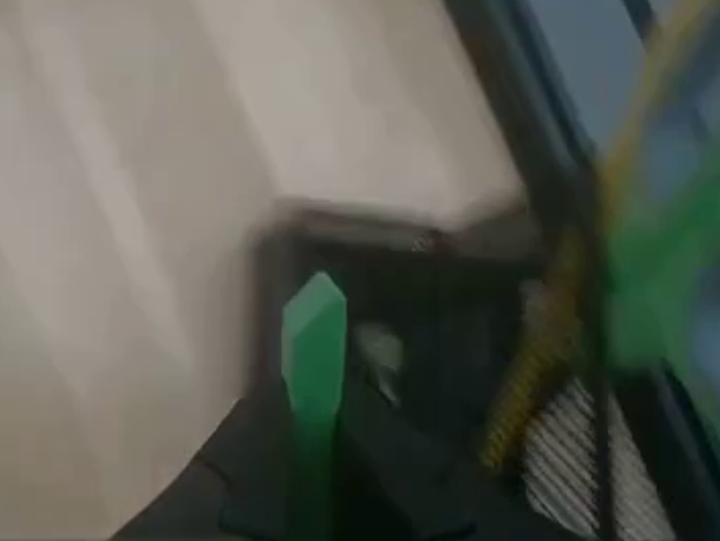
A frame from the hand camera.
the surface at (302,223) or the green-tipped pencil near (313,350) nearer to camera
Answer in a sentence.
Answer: The green-tipped pencil near (313,350) is nearer.
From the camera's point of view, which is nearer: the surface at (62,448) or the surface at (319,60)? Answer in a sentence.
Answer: That's the surface at (62,448).
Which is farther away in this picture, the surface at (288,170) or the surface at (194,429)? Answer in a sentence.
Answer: The surface at (288,170) sits farther back.
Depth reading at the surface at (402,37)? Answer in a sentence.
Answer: It's 26.1 centimeters away.
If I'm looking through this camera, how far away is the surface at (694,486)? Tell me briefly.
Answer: Depth: 26.0 centimeters.
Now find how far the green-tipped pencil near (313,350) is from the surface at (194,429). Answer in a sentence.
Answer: I'd say 12.4 centimeters.
